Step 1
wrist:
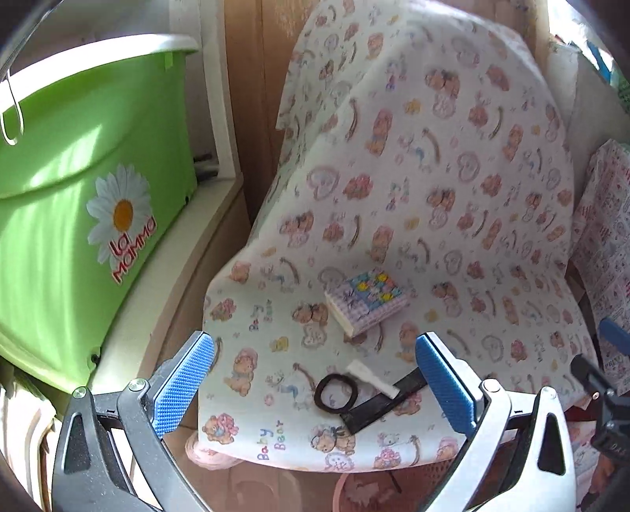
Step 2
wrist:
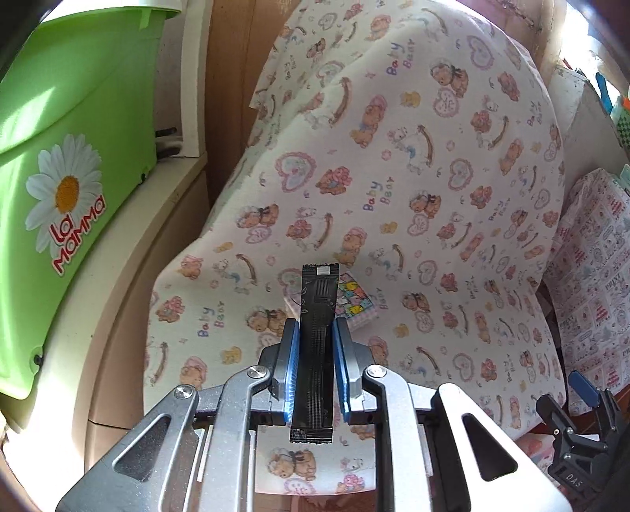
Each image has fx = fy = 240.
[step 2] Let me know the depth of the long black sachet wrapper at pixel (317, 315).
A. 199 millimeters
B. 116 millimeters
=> B.
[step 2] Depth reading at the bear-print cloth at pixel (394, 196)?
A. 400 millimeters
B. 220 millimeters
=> B.
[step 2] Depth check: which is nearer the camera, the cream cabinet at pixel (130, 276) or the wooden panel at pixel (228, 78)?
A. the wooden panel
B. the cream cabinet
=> B.
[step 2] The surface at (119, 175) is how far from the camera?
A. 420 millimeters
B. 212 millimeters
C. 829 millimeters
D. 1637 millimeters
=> B.
